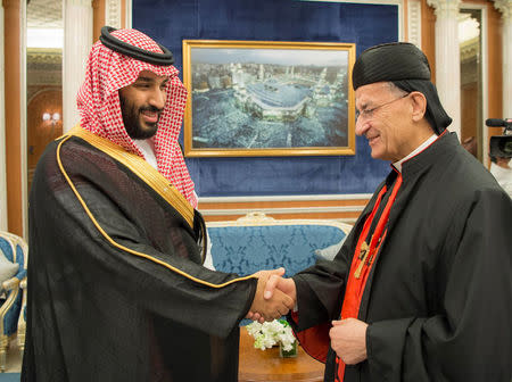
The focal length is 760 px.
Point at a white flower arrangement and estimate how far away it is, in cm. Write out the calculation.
Location: (272, 334)
Edge pixels: (247, 331), (295, 339)
Size in pixels = sqrt((295 - 247)^2 + (339 - 331)^2) = 49 px
Real size ≈ 21.0 cm
Distance from the camera = focal length * real size / size in pixels = 760 * 21.0 / 49 = 325.7 cm
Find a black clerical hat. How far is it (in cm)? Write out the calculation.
Location: (402, 75)
Edge pixels: (365, 50), (451, 118)
Size in pixels = sqrt((451 - 365)^2 + (118 - 50)^2) = 110 px
Real size ≈ 32.2 cm
Distance from the camera = focal length * real size / size in pixels = 760 * 32.2 / 110 = 222.5 cm
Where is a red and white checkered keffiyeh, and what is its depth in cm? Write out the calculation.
Location: (109, 105)
Edge pixels: (96, 43), (196, 205)
Size in pixels = sqrt((196 - 96)^2 + (205 - 43)^2) = 190 px
Real size ≈ 62.4 cm
Distance from the camera = focal length * real size / size in pixels = 760 * 62.4 / 190 = 249.6 cm
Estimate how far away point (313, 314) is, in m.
2.43
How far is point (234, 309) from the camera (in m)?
2.24
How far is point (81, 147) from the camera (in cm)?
237.3
